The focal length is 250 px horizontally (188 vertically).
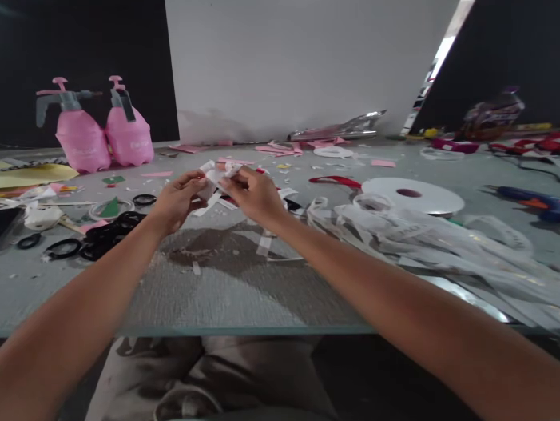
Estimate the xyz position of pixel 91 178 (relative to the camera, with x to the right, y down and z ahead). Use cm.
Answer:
(-49.0, -10.7, 55.2)

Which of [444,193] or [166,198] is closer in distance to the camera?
[166,198]

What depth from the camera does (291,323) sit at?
307 mm

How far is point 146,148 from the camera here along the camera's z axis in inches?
25.27

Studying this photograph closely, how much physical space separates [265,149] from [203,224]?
0.54 m

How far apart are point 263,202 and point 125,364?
1.272 feet

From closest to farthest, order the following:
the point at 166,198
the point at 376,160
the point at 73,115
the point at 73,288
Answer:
the point at 73,288, the point at 166,198, the point at 73,115, the point at 376,160

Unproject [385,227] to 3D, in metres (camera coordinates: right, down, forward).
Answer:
(0.150, 0.030, 0.479)

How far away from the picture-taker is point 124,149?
589mm

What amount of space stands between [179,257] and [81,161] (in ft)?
1.62

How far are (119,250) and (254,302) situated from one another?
17.9cm

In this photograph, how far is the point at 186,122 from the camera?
819mm

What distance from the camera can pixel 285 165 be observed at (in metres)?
0.74

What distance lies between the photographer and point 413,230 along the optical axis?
46.3cm

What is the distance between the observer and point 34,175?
52.0 cm

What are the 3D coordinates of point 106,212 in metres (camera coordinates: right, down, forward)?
(-0.331, 0.011, 0.422)

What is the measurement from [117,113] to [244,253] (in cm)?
57.8

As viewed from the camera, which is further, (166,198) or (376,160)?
(376,160)

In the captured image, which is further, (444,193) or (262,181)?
(444,193)

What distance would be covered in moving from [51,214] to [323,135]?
0.90 meters

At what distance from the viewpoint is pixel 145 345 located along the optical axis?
0.39 meters

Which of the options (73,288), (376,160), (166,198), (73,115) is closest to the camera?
(73,288)

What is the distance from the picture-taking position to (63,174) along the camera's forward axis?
547 millimetres
